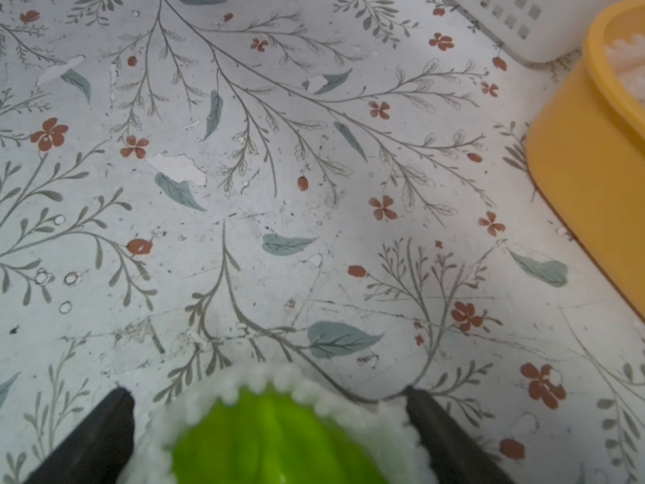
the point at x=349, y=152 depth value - 20.1 cm
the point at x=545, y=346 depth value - 17.9 cm
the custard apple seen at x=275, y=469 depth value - 8.0 cm
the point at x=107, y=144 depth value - 17.5 cm
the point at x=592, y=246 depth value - 19.3 cm
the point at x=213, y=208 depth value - 17.3 cm
